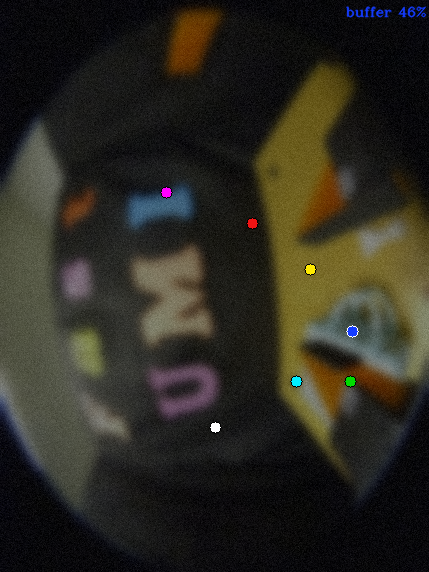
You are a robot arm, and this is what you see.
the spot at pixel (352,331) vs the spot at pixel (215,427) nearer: the spot at pixel (352,331)
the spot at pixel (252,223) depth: 29.5 inches
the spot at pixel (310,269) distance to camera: 18.0 inches
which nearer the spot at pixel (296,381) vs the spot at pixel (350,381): the spot at pixel (350,381)
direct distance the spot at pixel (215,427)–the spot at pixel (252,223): 36.6 inches
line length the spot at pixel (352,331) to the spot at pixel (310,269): 10.1 inches
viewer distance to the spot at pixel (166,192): 26.4 inches
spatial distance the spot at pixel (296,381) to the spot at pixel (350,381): 24.4 inches
